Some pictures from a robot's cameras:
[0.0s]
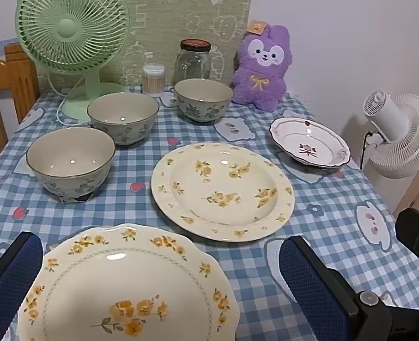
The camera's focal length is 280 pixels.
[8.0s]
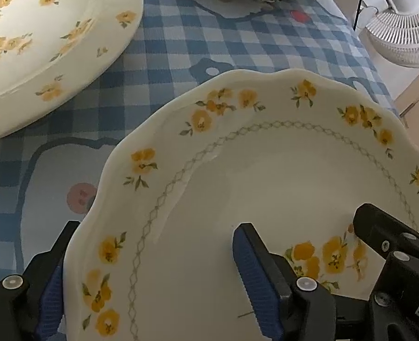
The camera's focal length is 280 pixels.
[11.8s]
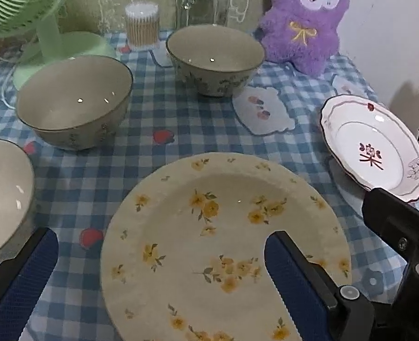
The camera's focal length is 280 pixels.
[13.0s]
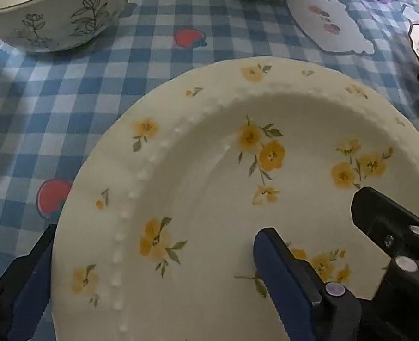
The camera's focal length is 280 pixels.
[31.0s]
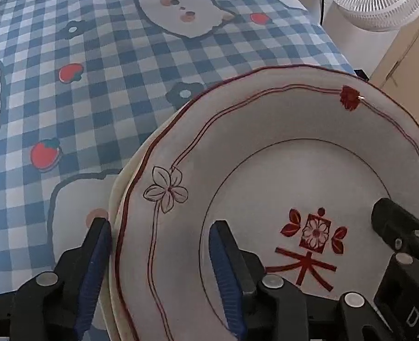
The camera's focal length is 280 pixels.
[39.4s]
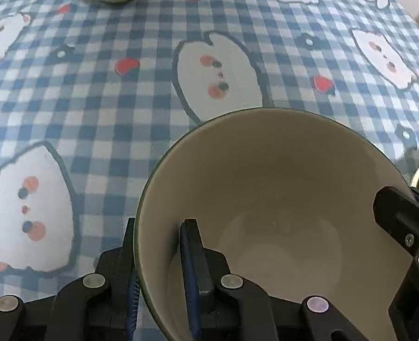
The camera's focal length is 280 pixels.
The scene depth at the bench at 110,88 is 226 millimeters.
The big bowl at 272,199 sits 150 millimeters from the camera.
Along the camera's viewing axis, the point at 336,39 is 284 millimeters out.
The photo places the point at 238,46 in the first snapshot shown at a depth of 703 millimeters.
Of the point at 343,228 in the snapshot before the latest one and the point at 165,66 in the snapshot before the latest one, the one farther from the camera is the point at 165,66 in the snapshot before the latest one.
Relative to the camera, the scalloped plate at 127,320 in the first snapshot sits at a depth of 254 millimeters.
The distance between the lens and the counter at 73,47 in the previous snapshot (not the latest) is 220 millimeters.
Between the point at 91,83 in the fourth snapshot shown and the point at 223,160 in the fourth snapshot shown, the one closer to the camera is the point at 223,160 in the fourth snapshot shown.
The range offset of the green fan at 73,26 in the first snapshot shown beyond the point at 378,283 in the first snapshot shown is 59 millimeters.
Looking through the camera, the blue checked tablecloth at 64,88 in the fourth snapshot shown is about 161 millimeters away.
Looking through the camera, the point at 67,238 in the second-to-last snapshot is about 155 millimeters away.
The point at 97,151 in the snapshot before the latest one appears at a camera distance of 181 millimeters.
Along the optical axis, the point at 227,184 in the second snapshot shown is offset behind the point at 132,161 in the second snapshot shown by 30 millimeters.
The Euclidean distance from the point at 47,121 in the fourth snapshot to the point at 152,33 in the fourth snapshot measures 101 millimeters.
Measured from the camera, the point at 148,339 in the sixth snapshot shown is 153 millimeters away.
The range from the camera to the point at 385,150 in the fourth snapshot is 137 millimeters.
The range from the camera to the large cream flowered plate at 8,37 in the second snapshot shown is 149 millimeters.
